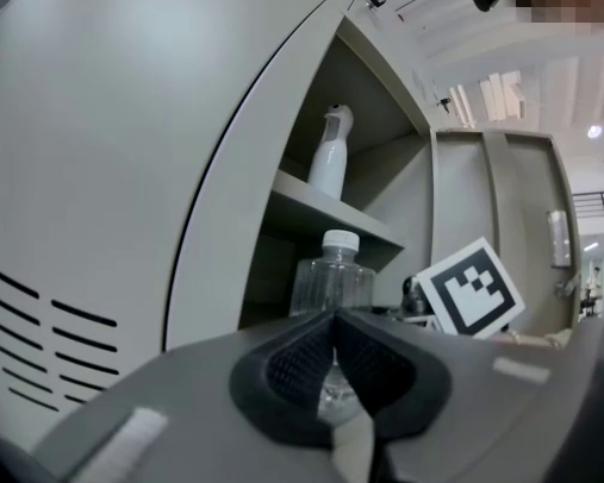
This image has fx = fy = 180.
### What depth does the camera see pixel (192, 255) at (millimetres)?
69 mm.

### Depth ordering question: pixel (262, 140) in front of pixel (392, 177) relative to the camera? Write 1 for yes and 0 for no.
1

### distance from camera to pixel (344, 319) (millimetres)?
101 mm.

